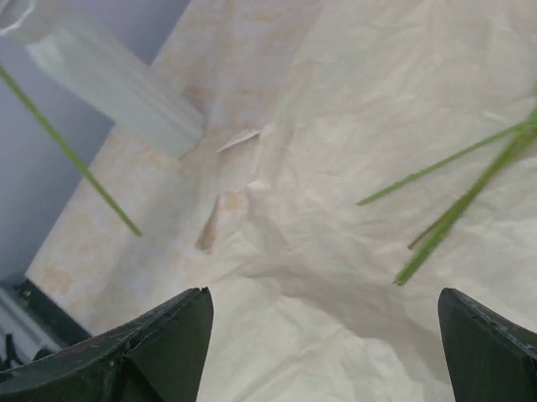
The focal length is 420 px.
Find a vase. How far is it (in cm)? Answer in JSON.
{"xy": [77, 53], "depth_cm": 43.8}
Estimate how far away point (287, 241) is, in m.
0.465
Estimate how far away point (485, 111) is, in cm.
43.1
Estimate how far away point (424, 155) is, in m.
0.444
